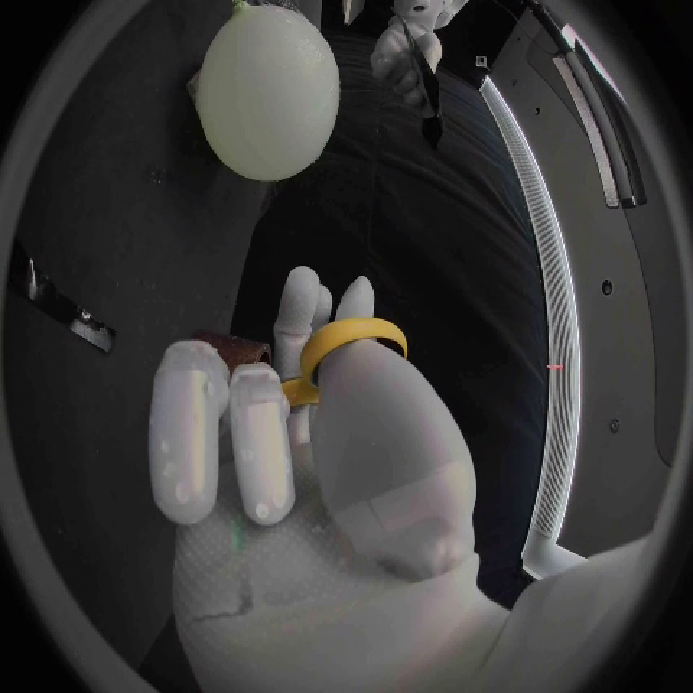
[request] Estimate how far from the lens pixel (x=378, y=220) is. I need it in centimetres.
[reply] Roughly 76.2 cm.
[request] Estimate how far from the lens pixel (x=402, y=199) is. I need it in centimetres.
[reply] Roughly 79.2 cm.
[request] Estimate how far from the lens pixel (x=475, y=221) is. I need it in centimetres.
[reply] Roughly 84.8 cm.
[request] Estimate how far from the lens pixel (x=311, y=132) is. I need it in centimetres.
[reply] Roughly 15.1 cm.
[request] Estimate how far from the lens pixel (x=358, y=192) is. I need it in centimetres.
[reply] Roughly 76.6 cm.
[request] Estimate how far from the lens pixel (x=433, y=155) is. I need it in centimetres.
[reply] Roughly 86.4 cm.
